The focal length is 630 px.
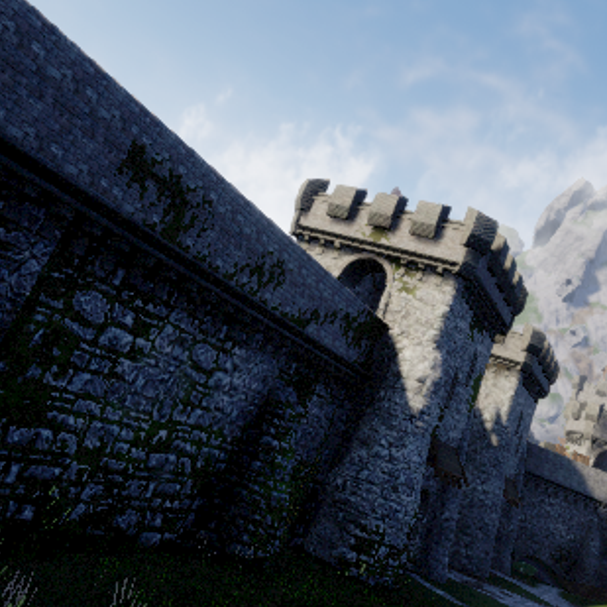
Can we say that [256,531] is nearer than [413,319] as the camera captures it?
Yes

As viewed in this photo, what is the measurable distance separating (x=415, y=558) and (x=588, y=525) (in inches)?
1337

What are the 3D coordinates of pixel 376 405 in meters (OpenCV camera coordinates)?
(3.54, 4.58, 30.04)

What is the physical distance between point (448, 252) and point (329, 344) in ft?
27.6

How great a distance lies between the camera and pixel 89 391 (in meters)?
17.6

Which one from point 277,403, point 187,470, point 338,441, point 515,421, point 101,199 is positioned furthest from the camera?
point 515,421

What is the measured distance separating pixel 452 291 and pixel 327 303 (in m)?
8.06

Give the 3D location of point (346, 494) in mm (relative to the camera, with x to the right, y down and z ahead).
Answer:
(2085, 8032, 28830)

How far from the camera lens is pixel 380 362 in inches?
1216

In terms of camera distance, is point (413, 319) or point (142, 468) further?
point (413, 319)

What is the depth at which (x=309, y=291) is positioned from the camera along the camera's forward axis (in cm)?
2409

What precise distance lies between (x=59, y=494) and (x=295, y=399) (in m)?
9.21

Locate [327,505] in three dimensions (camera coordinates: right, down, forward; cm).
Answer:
(127, 866, 2948)

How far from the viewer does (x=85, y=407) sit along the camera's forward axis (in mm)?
17636

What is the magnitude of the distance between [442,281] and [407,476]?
9033 mm

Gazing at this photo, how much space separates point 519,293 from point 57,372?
27.8 meters

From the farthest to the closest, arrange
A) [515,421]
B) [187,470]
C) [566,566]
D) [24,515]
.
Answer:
1. [566,566]
2. [515,421]
3. [187,470]
4. [24,515]

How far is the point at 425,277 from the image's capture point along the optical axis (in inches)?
1227

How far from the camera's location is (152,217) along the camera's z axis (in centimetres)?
1680

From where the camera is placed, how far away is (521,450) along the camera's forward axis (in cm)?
5332

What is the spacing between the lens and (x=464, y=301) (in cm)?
3158

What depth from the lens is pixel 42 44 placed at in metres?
13.0

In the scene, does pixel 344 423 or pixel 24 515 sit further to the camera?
pixel 344 423
